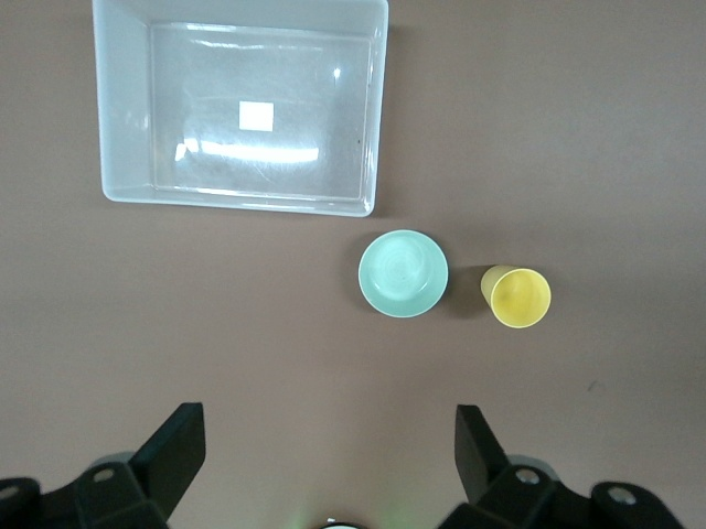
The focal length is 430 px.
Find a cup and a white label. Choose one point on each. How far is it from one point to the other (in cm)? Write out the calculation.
Cup: at (515, 292), depth ≈ 61.1 cm
White label: at (256, 115), depth ≈ 57.4 cm
Offset across the image ≈ 43.6 cm
Depth offset = 61.1 − 57.4 = 3.7 cm
Straight-line distance = √(offset across the image² + depth offset²) = √(43.6² + 3.7²) = 43.8 cm
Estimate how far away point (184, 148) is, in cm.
58.3
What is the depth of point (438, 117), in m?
0.573
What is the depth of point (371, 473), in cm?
68.0
